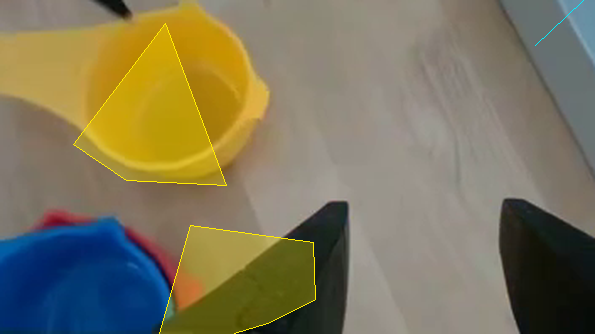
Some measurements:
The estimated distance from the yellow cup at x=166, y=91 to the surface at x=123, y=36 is 4.3 cm.
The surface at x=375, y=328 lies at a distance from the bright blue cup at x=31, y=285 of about 15.1 cm.
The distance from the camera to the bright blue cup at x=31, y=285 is 24.5 cm.
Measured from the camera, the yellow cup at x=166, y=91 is 29.4 cm away.
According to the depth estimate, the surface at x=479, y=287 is 26.9 cm from the camera.
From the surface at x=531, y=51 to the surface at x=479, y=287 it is 13.2 cm.
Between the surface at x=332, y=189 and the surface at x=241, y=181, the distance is 4.6 cm.
